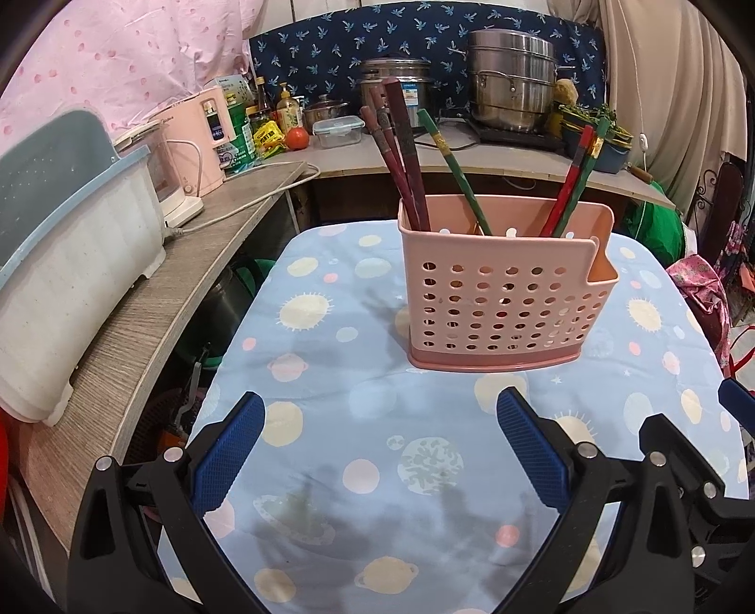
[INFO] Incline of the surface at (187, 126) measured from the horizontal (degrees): 87°
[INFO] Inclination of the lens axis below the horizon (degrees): 45°
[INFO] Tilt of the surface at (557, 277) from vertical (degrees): 4°
